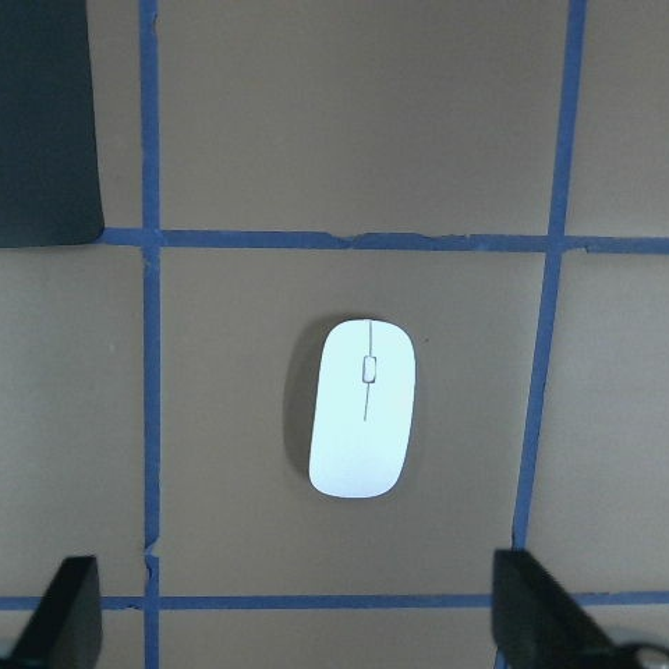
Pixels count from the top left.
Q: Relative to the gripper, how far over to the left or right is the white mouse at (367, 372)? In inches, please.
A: Something like 2.3 in right.
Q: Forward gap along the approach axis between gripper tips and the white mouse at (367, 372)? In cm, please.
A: 22.2 cm or so.
